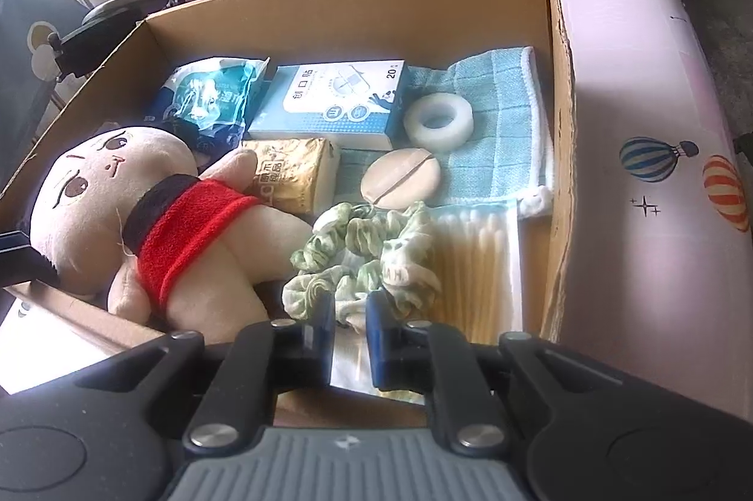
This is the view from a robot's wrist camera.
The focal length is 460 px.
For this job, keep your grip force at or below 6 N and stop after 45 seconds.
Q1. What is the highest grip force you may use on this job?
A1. The highest grip force I may use is 6 N.

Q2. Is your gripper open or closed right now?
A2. My gripper is open.

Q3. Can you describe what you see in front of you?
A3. I see an open cardboard box holding a plush doll, a scrunchie, a pack of cotton swabs, a roll of tape, a beige puff, a towel and some small packages, with my gripper in the foreground.

Q4. Nearer to camera: the green scrunchie near (360, 252), or the tape roll near (439, 122)?
A4. The green scrunchie.

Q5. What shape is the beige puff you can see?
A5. The beige puff is round and flat, like a disc.

